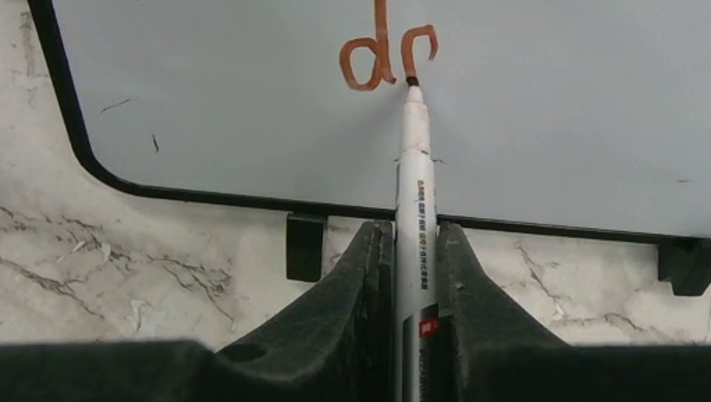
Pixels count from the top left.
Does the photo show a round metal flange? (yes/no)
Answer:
No.
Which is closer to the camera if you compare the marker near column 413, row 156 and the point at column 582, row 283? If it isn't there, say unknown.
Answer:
The marker near column 413, row 156.
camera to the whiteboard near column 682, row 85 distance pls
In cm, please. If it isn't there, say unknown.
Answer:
17.3 centimetres.
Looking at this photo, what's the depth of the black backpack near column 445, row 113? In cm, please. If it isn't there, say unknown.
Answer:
unknown
